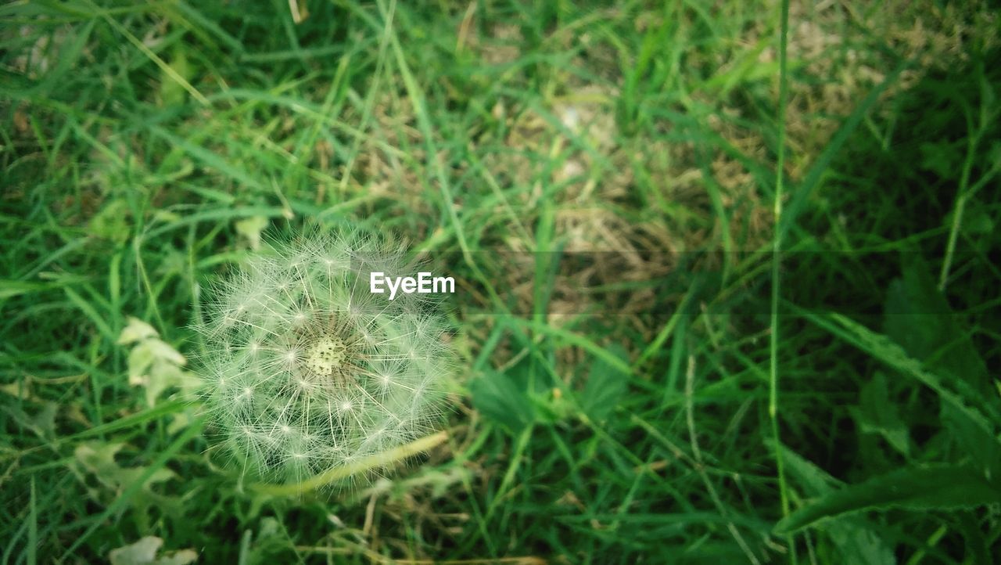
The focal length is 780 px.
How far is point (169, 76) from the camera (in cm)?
18.1
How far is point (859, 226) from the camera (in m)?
0.187
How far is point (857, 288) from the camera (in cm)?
18.2
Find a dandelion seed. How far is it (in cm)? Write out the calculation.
Location: (319, 358)
Endpoints: (209, 407), (428, 308)
Size in the image = sqrt((428 - 209)^2 + (407 - 308)^2) = 240 px
True size: about 4.3 cm
Distance = focal length * true size / size in the image = 780 * 4.3 / 240 = 14.0 cm
